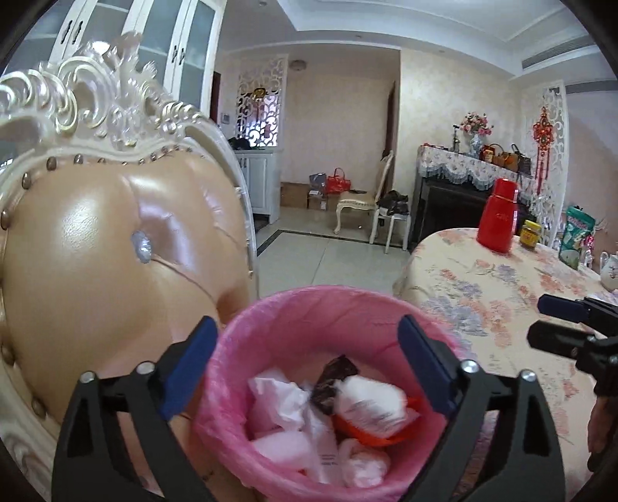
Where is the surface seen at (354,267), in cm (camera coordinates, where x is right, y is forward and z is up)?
(41.0, 211.4, -11.7)

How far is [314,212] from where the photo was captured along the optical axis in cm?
374.4

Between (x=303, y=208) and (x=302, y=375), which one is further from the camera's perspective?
(x=303, y=208)

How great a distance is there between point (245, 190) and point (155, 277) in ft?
1.082

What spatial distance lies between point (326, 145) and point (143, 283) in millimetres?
3995

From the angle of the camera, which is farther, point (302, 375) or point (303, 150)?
point (303, 150)

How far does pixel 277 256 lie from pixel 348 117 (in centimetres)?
268.7

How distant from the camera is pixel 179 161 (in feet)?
0.759

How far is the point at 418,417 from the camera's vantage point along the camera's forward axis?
17.9 centimetres

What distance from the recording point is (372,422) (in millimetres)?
177

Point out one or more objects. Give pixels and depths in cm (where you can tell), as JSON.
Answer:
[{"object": "squashed white paper cup", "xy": [371, 398], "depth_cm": 18.9}, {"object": "dark wrapper", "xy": [333, 377], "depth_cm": 26.7}, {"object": "white teapot", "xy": [610, 270]}, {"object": "pink liner", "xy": [332, 301], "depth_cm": 27.8}, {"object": "yellow jar", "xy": [531, 234]}, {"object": "red thermos", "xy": [498, 216], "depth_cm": 55.7}]

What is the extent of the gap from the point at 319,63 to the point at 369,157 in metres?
1.741

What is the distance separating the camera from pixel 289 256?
2.254 metres

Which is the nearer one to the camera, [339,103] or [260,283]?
[260,283]

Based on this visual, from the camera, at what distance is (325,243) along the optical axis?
8.513 feet

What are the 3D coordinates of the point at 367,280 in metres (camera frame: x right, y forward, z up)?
(0.489, 1.921, -0.216)

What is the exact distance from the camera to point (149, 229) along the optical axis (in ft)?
0.500

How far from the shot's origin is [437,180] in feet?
6.851
